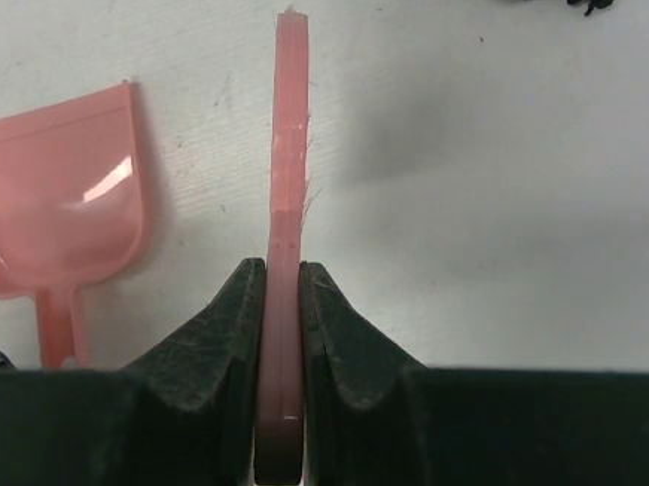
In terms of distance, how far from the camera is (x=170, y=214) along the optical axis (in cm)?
38.5

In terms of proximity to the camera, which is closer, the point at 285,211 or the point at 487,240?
the point at 285,211

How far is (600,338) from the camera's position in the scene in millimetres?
359

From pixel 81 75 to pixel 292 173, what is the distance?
0.295 metres

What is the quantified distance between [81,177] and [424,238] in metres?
0.233

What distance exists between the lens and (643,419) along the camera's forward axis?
0.034 meters

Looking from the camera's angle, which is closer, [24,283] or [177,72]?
[177,72]

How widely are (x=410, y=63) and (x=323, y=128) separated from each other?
0.217ft

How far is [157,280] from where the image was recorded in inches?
15.40

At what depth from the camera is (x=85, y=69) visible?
381mm

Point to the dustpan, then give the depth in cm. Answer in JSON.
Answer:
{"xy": [49, 193], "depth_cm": 39.4}

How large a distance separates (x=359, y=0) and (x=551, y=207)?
0.171m

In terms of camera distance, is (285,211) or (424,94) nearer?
(285,211)

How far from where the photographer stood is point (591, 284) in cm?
35.6

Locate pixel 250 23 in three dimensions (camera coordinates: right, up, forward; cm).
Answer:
(-4.7, 14.1, 36.4)

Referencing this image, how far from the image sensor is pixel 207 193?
0.380 meters

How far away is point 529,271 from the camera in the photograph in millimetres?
360

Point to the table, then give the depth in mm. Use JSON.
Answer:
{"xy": [490, 216], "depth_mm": 359}

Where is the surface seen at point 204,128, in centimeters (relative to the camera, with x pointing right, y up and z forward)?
(-7.8, 7.5, 37.5)
